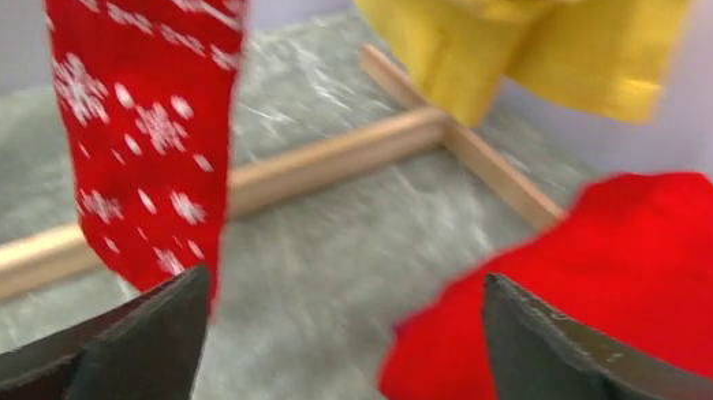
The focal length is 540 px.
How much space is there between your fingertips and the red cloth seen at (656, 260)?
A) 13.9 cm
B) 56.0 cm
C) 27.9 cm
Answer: C
